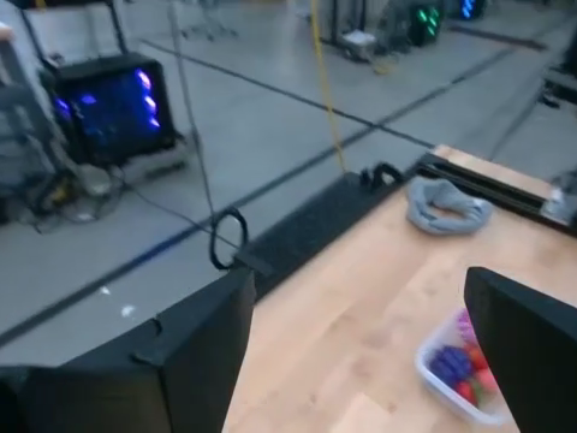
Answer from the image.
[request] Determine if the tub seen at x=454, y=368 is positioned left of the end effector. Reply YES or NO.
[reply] NO
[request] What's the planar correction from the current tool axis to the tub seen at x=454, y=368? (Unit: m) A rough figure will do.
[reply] right: 0.15 m / down: 0.29 m
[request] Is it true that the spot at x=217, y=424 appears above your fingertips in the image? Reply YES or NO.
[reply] NO
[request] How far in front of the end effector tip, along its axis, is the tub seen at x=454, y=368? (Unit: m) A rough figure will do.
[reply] about 0.30 m
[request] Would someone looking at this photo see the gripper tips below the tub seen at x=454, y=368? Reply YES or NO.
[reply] NO
